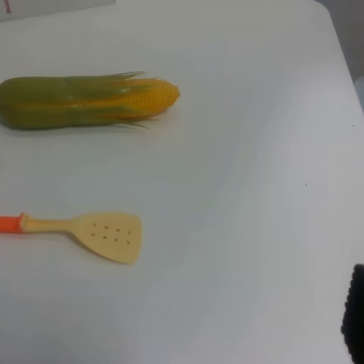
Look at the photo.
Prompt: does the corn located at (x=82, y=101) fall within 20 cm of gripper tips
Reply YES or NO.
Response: NO

